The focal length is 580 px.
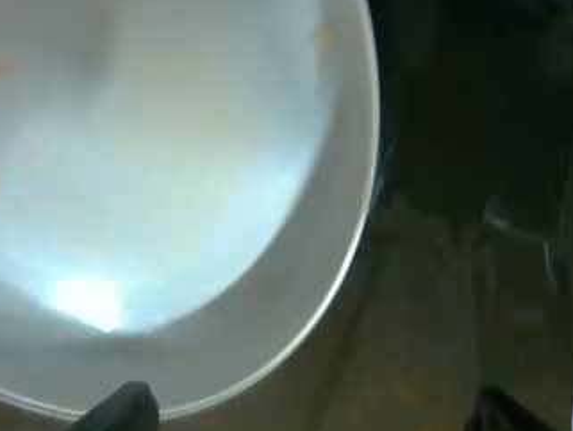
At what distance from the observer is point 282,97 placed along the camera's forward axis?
133 mm

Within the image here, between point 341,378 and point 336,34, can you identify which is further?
point 341,378

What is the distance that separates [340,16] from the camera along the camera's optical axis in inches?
4.73

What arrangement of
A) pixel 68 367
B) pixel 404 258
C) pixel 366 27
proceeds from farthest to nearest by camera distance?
pixel 68 367 > pixel 404 258 > pixel 366 27

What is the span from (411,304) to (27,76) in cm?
11.6

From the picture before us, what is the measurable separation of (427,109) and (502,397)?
67mm

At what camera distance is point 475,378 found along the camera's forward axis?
0.15 m

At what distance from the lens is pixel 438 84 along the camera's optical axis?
0.13 m

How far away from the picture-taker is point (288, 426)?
0.17 m

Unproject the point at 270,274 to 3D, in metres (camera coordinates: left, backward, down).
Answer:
(0.004, -0.152, 0.015)

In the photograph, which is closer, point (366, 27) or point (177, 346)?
point (366, 27)

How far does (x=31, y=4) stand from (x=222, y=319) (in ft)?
0.31

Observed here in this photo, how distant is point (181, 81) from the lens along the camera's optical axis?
14.0cm

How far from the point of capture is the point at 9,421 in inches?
8.35

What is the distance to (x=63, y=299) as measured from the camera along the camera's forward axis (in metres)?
0.18

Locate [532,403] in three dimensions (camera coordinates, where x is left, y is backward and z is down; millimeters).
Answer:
(-63, -147, 48)

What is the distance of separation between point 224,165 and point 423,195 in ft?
0.16

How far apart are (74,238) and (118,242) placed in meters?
0.01

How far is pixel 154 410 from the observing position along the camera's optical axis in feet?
0.33

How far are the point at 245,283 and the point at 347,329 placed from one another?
3.0cm

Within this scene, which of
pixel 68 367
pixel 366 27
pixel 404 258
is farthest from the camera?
pixel 68 367

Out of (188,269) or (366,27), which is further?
(188,269)

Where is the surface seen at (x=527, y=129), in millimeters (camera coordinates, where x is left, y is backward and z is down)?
(-53, -124, -19)
